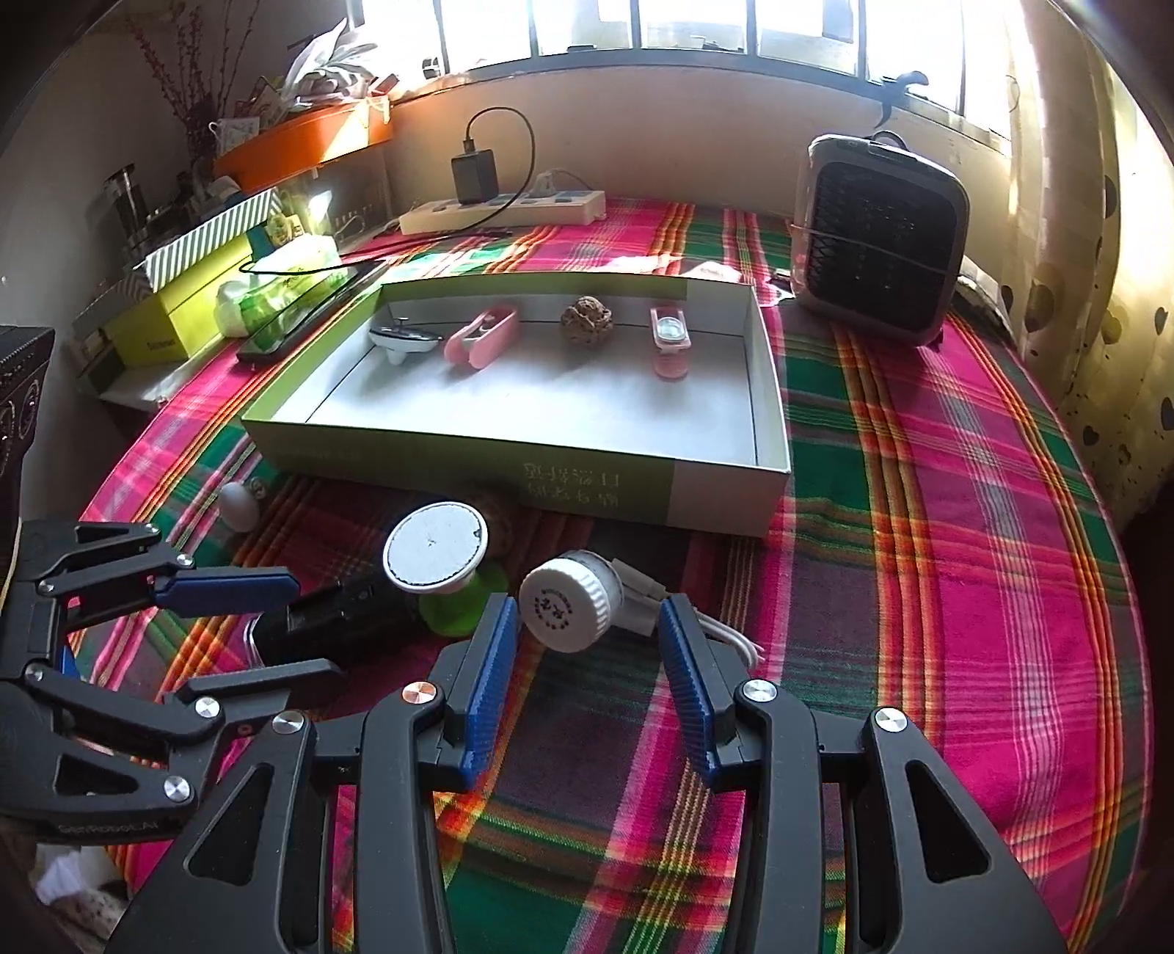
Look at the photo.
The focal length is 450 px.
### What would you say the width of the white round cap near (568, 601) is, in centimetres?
My estimate is 3cm.

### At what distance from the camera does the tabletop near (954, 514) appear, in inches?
Depth: 6in.

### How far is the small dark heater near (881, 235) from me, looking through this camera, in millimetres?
Looks like 197mm.

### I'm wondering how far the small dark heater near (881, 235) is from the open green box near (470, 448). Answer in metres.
Around 0.27m, point to point.

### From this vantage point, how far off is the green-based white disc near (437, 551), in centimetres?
The green-based white disc near (437, 551) sits about 13cm away.

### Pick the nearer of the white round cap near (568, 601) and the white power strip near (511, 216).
The white round cap.

